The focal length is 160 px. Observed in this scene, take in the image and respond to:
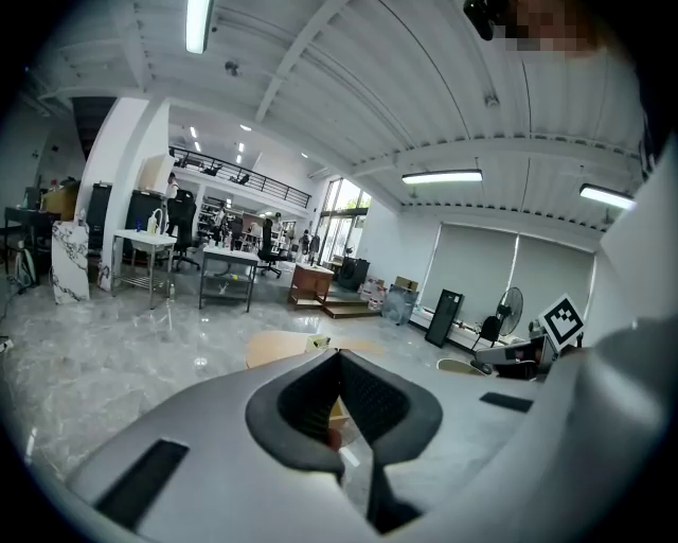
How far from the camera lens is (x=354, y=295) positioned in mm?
3943

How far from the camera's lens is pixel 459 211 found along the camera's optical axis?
2.984 m

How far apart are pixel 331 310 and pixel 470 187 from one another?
3.392 meters

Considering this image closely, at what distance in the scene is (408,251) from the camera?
3.958 meters

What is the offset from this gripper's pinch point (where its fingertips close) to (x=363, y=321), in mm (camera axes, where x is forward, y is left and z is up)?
(2898, -507, -932)

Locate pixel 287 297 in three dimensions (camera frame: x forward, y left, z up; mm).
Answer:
(2809, 903, -476)

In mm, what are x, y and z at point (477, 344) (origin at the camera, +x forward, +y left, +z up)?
(2411, -2772, -1447)

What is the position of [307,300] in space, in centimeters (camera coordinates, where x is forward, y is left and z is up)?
(291.8, 55.2, -54.7)

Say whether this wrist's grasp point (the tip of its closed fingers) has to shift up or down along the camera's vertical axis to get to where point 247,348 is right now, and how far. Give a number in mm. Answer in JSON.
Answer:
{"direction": "down", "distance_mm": 705}

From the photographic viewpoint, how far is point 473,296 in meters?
2.820

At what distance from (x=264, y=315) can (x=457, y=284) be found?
12.715ft

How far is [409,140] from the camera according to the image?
1733 mm

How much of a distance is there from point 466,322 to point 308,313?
3301 mm

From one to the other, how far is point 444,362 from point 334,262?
13.784 feet

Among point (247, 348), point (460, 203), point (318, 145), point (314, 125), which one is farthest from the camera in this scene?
point (460, 203)

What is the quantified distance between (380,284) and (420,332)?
161.4 centimetres

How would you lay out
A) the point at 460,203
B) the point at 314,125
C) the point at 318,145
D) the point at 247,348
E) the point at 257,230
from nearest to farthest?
the point at 247,348
the point at 314,125
the point at 318,145
the point at 460,203
the point at 257,230

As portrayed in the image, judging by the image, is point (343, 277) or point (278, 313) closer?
point (278, 313)

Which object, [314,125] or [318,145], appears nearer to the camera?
[314,125]

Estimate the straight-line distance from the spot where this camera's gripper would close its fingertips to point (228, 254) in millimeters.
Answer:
2146

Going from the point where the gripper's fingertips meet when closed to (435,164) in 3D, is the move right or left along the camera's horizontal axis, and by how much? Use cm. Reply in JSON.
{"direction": "right", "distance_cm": 153.5}

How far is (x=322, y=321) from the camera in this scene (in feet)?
8.272

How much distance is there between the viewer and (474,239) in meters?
2.916

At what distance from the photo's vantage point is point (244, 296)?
210.1 cm

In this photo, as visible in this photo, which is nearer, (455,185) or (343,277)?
(455,185)

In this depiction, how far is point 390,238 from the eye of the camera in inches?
173.30

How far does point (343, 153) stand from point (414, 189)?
1469mm
